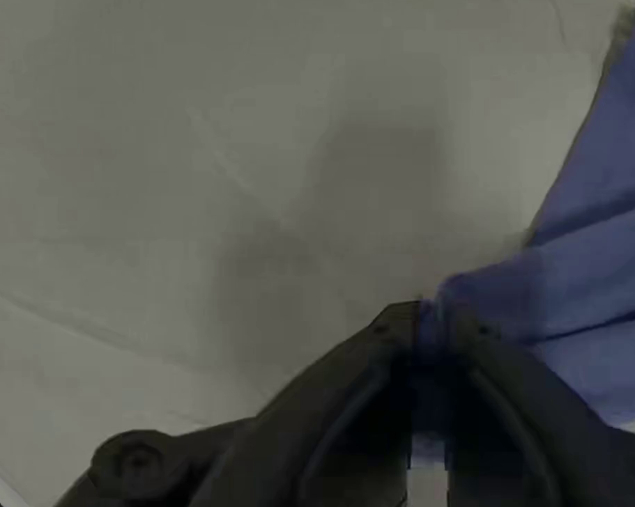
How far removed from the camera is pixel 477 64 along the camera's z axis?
152 mm

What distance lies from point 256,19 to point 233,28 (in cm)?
1.2

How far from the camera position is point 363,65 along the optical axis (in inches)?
6.23

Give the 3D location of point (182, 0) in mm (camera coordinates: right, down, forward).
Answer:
(-82, -126, 179)

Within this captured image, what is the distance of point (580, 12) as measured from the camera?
15.3 centimetres

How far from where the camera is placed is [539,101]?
0.145m

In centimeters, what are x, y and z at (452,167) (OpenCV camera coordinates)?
(5.3, -3.3, 14.6)

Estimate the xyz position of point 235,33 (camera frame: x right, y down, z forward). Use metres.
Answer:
(-0.045, -0.101, 0.169)

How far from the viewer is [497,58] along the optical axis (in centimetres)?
15.1

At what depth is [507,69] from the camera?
15.0 cm

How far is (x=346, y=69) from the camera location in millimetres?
159

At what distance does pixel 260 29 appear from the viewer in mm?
168

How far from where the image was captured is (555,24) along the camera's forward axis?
153 millimetres
